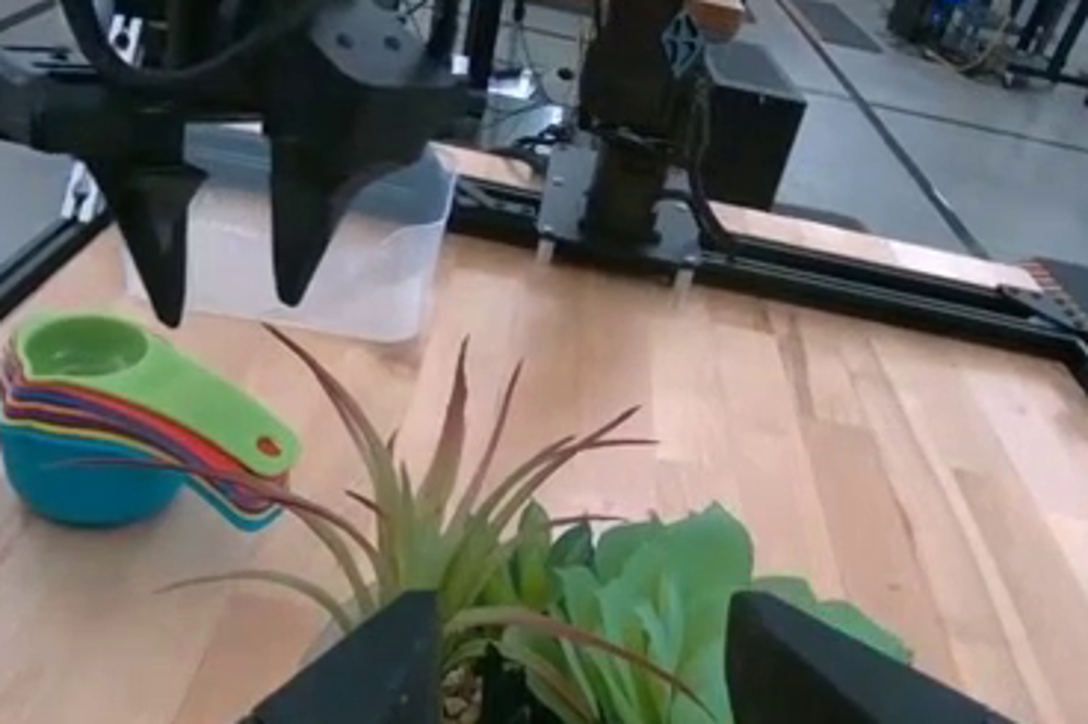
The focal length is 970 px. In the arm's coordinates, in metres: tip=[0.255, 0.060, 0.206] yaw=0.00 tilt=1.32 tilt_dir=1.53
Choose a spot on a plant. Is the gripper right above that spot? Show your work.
Plant: at (640, 592)
Where the gripper would land: below the image
Gap right in the image ≈ 0.027 m
Gap up in the image ≈ 0.074 m
Image right, in the arm's axes = (cos(yaw), sin(yaw)) = (cos(0.00), sin(0.00)) = (1.000, 0.000)
Image up, in the arm's axes = (-sin(yaw), cos(yaw)) = (0.000, 1.000)
Move = gap right * image right + gap up * image up = 0.027 * (1.000, 0.000) + 0.074 * (0.000, 1.000) = (0.027, 0.074) m
Goal = tip + move = (0.255, 0.060) + (0.027, 0.074) = (0.282, 0.134) m
Length of the move = sqrt(0.027^2 + 0.074^2) = 0.079 m
Lined up (within 0.02 m)? 0.079 >= 0.02, so no
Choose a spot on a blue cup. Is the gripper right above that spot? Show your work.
Blue cup: at (96, 497)
Where the gripper would land: below the image
Gap right in the image ≈ -0.153 m
Gap up in the image ≈ 0.248 m
Image right, in the arm's axes = (cos(yaw), sin(yaw)) = (cos(0.00), sin(0.00)) = (1.000, 0.000)
Image up, in the arm's axes = (-sin(yaw), cos(yaw)) = (0.000, 1.000)
Move = gap right * image right + gap up * image up = -0.153 * (1.000, 0.000) + 0.248 * (0.000, 1.000) = (-0.153, 0.248) m
Goal = tip + move = (0.255, 0.060) + (-0.153, 0.248) = (0.102, 0.308) m
Length of the move = sqrt((-0.153)^2 + 0.248^2) = 0.291 m
Lined up (within 0.02 m)? 0.291 >= 0.02, so no
